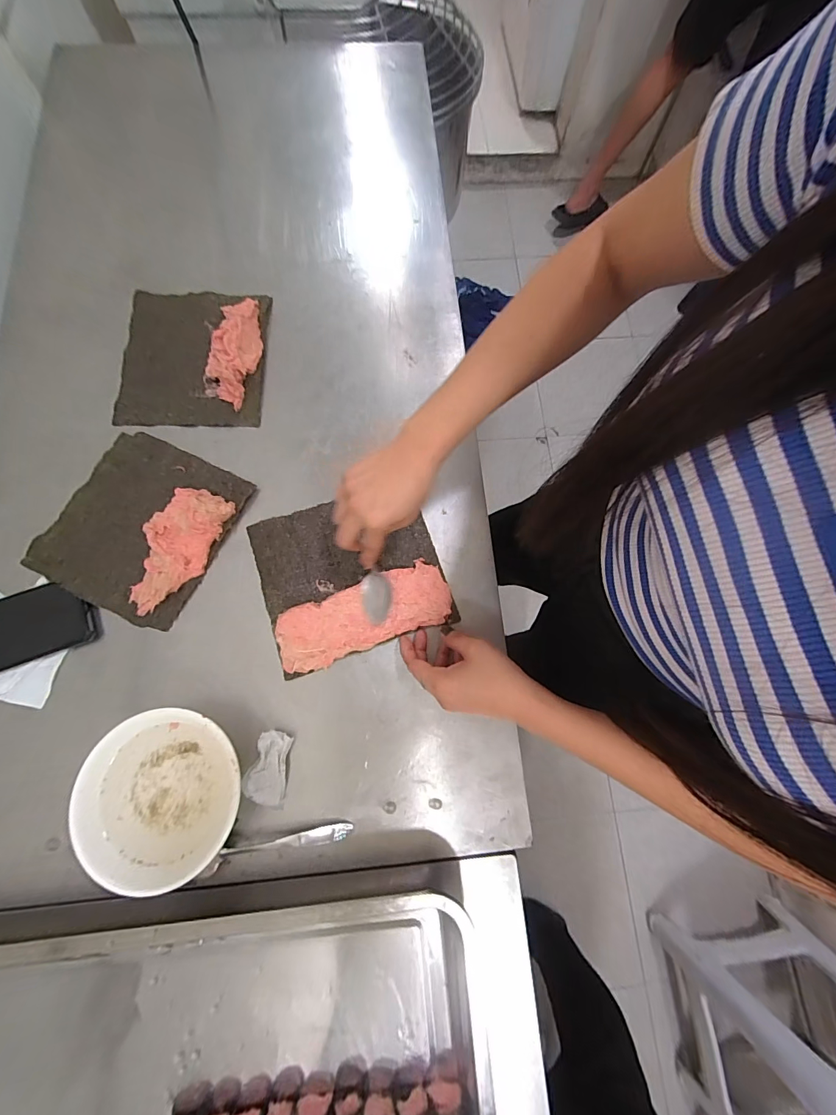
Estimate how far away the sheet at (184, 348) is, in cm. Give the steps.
Edge pixels: (122, 361), (264, 361)
Actual size ≈ 18.2 cm
Size in the image = 264 − 122 = 142 px
Focal length ≈ 400 px
Distance = focal length × actual size / size in the image = 400 × 18.2 / 142 = 51.3 cm
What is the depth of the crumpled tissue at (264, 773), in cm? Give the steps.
Edge pixels: (273, 729), (261, 806)
Actual size ≈ 7.8 cm
Size in the image = √((273 − 261)² + (806 − 729)²) = 78 px
Distance = focal length × actual size / size in the image = 400 × 7.8 / 78 = 40.0 cm
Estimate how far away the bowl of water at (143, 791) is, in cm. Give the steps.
Edge pixels: (155, 708), (155, 897)
Actual size ≈ 17.9 cm
Size in the image = 897 − 708 = 189 px
Distance = focal length × actual size / size in the image = 400 × 17.9 / 189 = 37.9 cm
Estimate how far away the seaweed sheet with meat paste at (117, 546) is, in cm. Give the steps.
Edge pixels: (184, 451), (90, 603)
Actual size ≈ 20.4 cm
Size in the image = √((184 − 90)² + (603 − 451)²) = 179 px
Distance = focal length × actual size / size in the image = 400 × 20.4 / 179 = 45.6 cm
